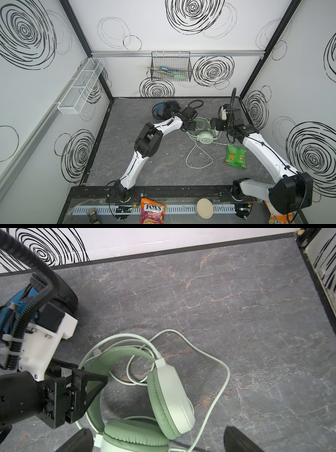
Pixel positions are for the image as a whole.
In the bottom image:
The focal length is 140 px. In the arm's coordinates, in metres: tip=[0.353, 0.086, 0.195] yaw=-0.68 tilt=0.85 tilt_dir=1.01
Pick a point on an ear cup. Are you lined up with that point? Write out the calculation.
Ear cup: pixel (133, 448)
Where the gripper would land if lowered straight down: (166, 423)
Offset right in the image ≈ -0.044 m
Offset up in the image ≈ -0.027 m
Image right, in the arm's axes = (cos(yaw), sin(yaw)) = (cos(-0.68), sin(-0.68)) = (0.778, -0.629)
Image up, in the arm's axes = (-sin(yaw), cos(yaw)) = (0.629, 0.778)
Move = offset right · image right + offset up · image up = -0.044 · (0.778, -0.629) + (-0.027) · (0.629, 0.778) = (-0.051, 0.007) m
Goal = tip + move = (0.353, 0.086) + (-0.051, 0.007) = (0.302, 0.093) m
Length of the move = √((-0.051)² + 0.007²) = 0.051 m
Lined up (within 0.02 m)? 0.051 ≥ 0.02, so no
